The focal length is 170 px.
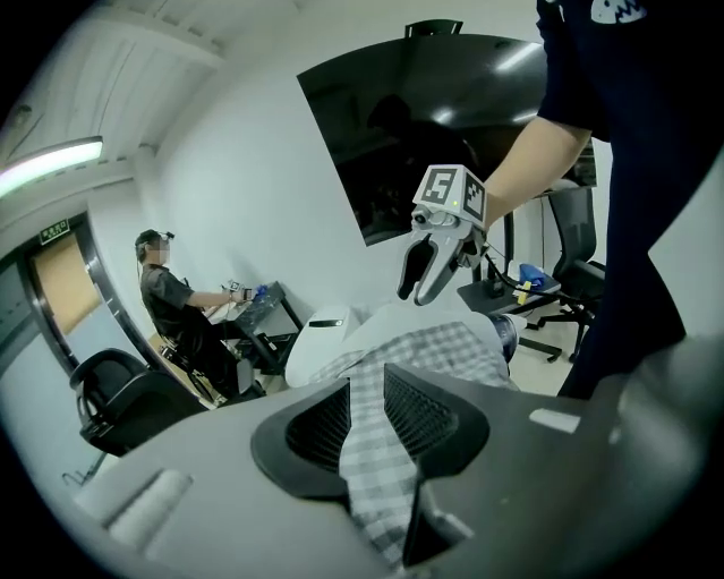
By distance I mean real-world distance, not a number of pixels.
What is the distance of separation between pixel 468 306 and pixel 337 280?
87.9 cm

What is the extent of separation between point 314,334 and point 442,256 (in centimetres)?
108.9

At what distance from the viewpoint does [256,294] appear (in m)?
1.137

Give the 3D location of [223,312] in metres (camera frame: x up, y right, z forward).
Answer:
(-0.187, -1.105, 1.154)

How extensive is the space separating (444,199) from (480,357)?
0.231m

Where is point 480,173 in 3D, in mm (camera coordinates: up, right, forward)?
(388, 399, 435)

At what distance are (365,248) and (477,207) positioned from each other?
0.945m

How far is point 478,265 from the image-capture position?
75.4cm

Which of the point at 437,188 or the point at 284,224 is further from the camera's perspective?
the point at 284,224

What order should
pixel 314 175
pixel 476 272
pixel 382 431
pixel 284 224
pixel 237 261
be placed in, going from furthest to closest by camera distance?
pixel 237 261, pixel 284 224, pixel 314 175, pixel 476 272, pixel 382 431

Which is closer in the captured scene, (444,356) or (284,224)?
(444,356)

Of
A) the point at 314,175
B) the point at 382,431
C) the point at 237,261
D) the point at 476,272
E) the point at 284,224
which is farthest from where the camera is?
the point at 237,261

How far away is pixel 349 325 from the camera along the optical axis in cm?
113.0

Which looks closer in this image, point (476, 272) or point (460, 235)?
point (460, 235)

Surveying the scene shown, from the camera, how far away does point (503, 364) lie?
0.728 feet

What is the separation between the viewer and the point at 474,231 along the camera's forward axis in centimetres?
19.3

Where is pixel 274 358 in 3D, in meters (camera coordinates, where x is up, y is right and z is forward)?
(-0.522, -0.655, 1.162)

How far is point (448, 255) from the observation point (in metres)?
0.205

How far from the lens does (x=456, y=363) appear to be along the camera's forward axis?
0.211m

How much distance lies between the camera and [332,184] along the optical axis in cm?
92.9

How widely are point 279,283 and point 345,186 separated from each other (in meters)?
1.068

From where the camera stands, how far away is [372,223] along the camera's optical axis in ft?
1.925

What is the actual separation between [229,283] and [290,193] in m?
1.075
